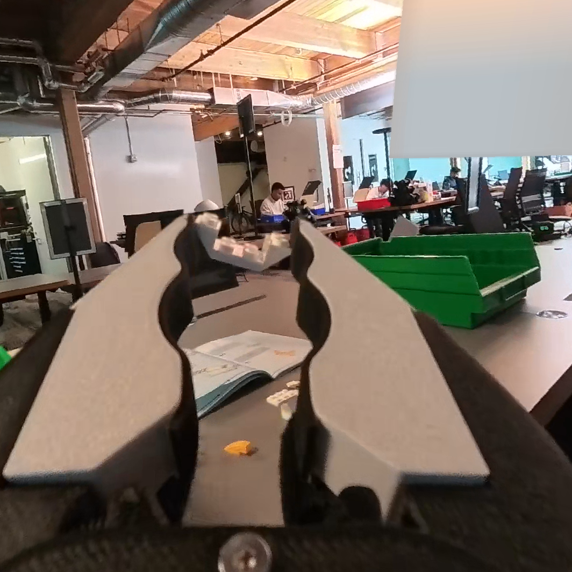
Q: Next: the grey table at x=543, y=337 or the small white lego assembly at x=230, y=250, which is closer to the camera?
A: small white lego assembly
Q: Taking depth into account, what's the distance between pixel x=151, y=471 and the grey table at x=543, y=337 in centimetres? Leave out the unit.
A: 59.0
Q: Is the distance from the camera to pixel x=553, y=349 smaller than the distance from the camera to pixel x=151, y=471? Answer yes or no.
A: No.
Q: Which is closest to the camera between pixel x=285, y=312 and pixel x=338, y=470?
A: pixel x=338, y=470
